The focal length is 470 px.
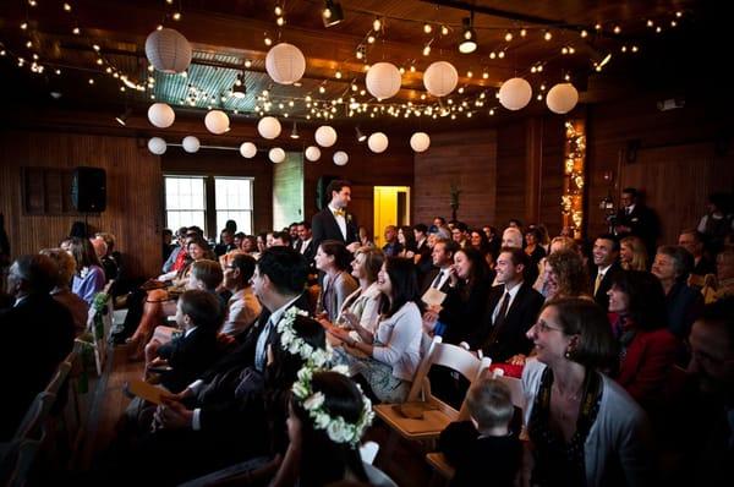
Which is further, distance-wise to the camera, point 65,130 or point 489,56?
point 65,130

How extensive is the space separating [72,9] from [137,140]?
18.1 ft

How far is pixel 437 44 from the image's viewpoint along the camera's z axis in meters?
5.82

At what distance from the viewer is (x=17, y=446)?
193cm

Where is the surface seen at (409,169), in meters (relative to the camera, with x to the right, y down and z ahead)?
(1.09, -1.91, 12.16)

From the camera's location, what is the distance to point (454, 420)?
2482 mm

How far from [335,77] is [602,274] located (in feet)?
14.5

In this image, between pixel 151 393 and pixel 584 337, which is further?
pixel 151 393

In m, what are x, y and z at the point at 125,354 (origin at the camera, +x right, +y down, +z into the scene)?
(-2.72, 1.25, 5.30)

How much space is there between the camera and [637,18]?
5020 millimetres

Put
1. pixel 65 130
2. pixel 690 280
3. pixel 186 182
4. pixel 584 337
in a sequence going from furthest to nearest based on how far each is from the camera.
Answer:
pixel 186 182 → pixel 65 130 → pixel 690 280 → pixel 584 337

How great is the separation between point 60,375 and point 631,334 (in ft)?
9.50

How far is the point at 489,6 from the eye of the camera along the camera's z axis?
470cm

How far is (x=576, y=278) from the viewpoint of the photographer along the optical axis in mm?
3029

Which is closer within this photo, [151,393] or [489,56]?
[151,393]

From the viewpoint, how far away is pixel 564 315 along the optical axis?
1752 millimetres

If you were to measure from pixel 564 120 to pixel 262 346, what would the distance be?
8.54 metres

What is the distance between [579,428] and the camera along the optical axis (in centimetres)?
164

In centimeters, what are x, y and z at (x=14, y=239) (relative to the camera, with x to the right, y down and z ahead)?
(-653, -8, 870)

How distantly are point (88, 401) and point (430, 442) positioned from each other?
9.98 ft

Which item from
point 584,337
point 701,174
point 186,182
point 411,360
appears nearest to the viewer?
point 584,337

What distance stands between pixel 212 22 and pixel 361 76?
239cm

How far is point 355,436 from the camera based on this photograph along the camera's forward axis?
1.35 metres
